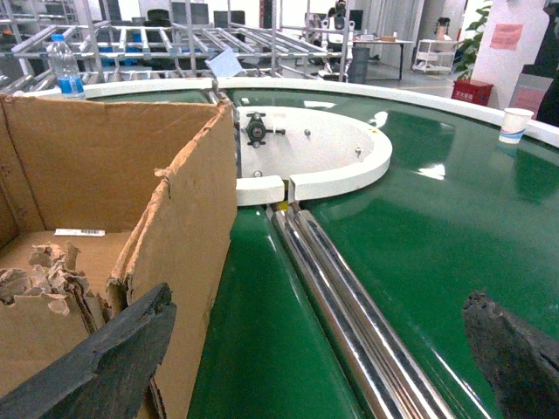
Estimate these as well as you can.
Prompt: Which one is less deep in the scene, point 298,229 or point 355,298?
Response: Point 355,298.

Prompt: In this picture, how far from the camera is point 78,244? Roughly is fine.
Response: 48 cm.

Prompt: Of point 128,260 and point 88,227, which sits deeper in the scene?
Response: Point 88,227.

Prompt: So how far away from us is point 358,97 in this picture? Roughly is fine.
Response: 149 cm.

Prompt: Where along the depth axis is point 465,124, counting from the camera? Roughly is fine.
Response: 117 cm.

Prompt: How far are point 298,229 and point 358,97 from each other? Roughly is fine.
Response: 112 cm.

